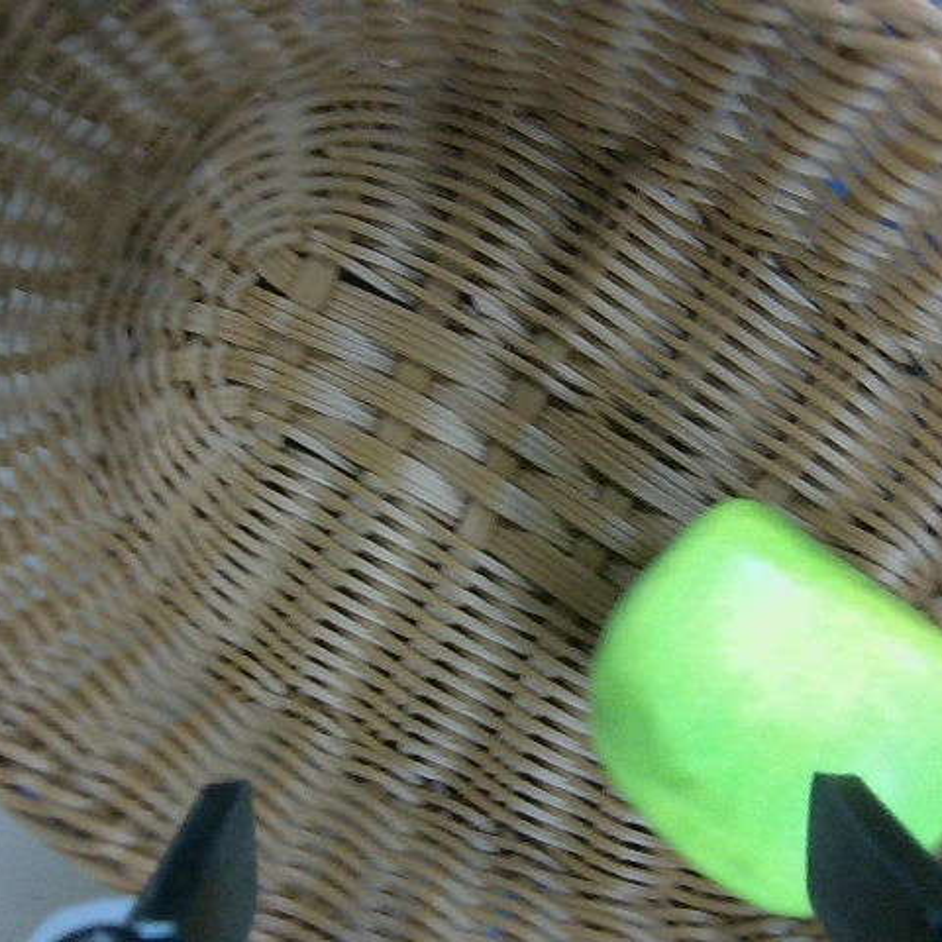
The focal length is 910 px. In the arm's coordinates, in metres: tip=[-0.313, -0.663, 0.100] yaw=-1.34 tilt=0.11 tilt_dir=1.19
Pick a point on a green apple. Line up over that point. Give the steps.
Green apple: at (758, 666)
Going straight down, the gripper lands at: (534, 677)
Error right in the image: about 0.046 m
Error up in the image: about 0.018 m
Image right, in the arm's axes = (cos(yaw), sin(yaw)) = (cos(-1.34), sin(-1.34)) = (0.229, -0.973)
Image up, in the arm's axes = (-sin(yaw), cos(yaw)) = (0.973, 0.229)
Move = error right * image right + error up * image up = 0.046 * (0.229, -0.973) + 0.018 * (0.973, 0.229) = (0.028, -0.041) m
New position = tip + move = (-0.313, -0.663) + (0.028, -0.041) = (-0.285, -0.704) m
Distance to move = sqrt(0.028^2 + (-0.041)^2) = 0.050 m
Lined up before moving (within 0.02 m)? 0.050 >= 0.02, so no
